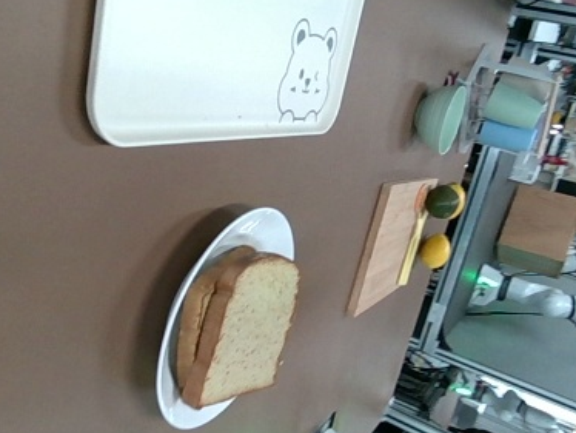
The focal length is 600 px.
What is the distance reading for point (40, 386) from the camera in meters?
0.40

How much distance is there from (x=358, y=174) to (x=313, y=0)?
1.084ft

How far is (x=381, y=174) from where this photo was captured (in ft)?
3.16

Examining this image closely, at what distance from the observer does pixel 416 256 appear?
1416mm

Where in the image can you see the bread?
[244, 324]

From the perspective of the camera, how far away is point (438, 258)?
1389mm

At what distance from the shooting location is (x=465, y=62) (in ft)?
4.06

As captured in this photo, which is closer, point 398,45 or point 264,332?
point 264,332

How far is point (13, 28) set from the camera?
304mm

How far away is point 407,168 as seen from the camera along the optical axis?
1088 millimetres

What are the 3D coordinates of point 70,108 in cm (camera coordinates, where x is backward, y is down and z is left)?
(-35.4, -6.5, 13.1)

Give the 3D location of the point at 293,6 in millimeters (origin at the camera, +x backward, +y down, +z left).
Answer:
(-545, -188, -4)

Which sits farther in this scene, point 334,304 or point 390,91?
point 334,304

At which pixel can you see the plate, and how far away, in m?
(173,386), 0.527 m

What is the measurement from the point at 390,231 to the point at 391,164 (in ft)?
0.44

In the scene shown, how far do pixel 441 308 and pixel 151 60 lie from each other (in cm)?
207.1

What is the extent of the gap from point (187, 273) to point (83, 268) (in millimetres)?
132

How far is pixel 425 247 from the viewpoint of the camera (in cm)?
136.7

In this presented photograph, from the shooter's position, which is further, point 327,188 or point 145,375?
point 327,188
